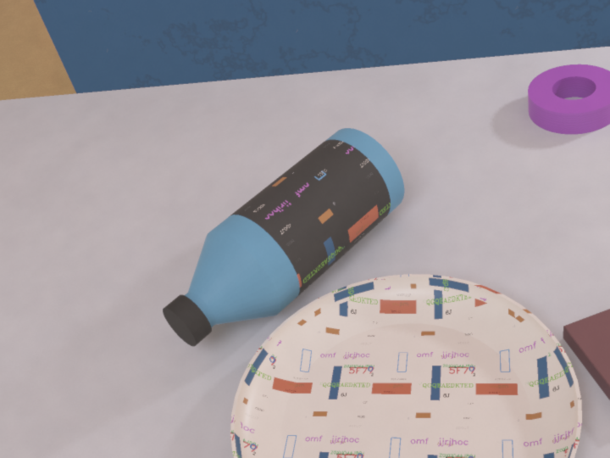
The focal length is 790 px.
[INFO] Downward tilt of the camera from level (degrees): 40
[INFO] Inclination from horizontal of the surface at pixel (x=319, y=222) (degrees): 56
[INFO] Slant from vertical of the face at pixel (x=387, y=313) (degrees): 66
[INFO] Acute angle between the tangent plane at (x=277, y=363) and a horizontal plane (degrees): 33
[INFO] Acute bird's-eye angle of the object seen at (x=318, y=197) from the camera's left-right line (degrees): 46
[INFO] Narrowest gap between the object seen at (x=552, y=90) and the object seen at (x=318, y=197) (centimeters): 13.8
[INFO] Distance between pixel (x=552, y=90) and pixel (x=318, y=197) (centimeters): 23.3
